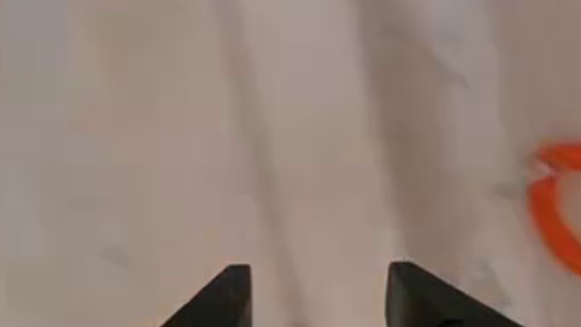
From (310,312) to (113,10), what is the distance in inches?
5.60

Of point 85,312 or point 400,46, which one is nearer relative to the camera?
point 400,46

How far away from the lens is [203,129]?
24.1 cm

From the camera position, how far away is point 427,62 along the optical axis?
23.2 cm

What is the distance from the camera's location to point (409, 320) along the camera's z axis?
9.2 centimetres

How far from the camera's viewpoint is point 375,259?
0.243 meters

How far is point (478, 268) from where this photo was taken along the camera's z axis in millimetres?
241

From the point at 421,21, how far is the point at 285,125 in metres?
0.062

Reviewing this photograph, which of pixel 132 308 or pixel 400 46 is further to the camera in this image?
pixel 132 308

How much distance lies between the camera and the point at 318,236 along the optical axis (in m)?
0.244

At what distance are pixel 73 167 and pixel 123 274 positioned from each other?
0.159ft

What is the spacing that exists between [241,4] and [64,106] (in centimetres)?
8.2

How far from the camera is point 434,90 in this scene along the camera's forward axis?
233 mm

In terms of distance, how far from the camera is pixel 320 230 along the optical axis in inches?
9.59

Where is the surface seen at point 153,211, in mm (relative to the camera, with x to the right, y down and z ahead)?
(-55, 19, 248)

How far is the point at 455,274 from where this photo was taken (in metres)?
0.242

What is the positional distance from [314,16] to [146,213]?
102mm

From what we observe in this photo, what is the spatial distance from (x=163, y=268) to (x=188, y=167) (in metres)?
0.044

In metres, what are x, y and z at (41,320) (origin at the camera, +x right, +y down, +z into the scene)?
(-0.107, 0.067, 0.258)

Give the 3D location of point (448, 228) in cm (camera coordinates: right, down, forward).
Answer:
(6.0, 2.5, 24.0)
